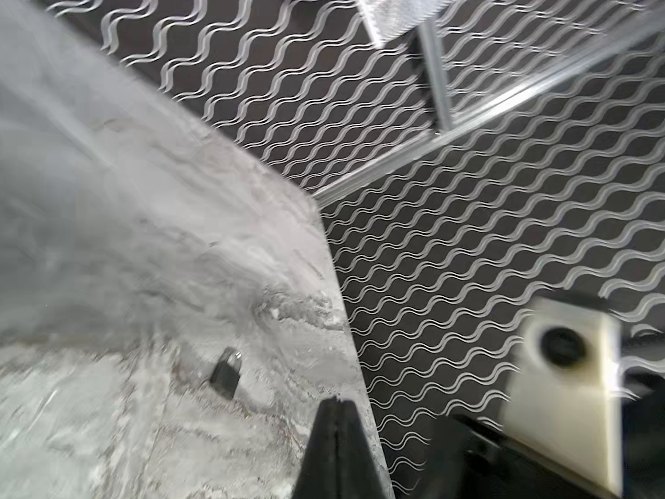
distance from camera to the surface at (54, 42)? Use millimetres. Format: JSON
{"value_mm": 328}
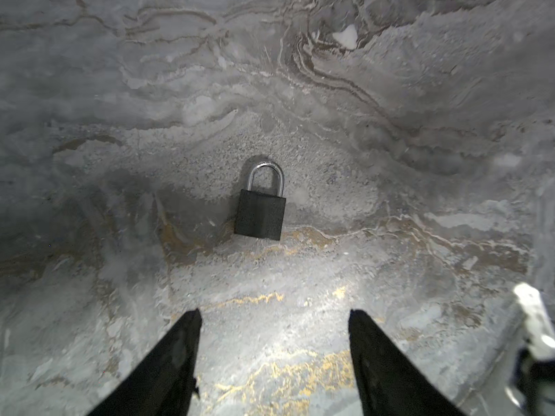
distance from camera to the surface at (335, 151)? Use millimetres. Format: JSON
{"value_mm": 178}
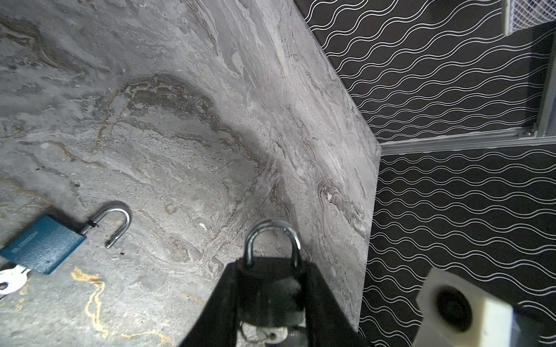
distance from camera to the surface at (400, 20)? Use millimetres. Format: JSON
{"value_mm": 435}
